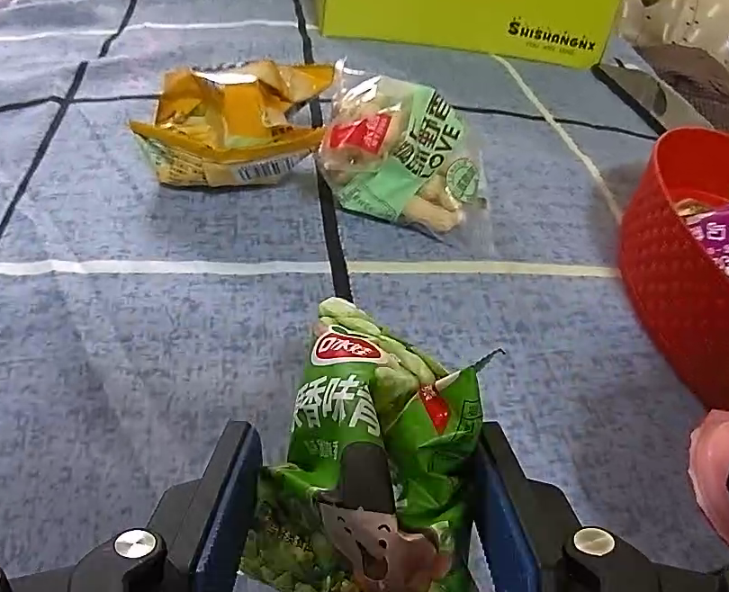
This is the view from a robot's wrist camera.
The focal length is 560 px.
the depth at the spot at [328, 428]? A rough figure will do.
10 cm.

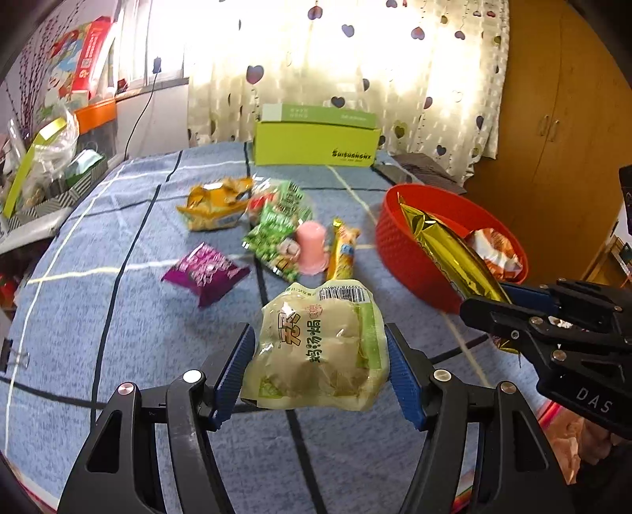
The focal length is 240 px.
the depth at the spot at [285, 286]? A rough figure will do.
23 cm.

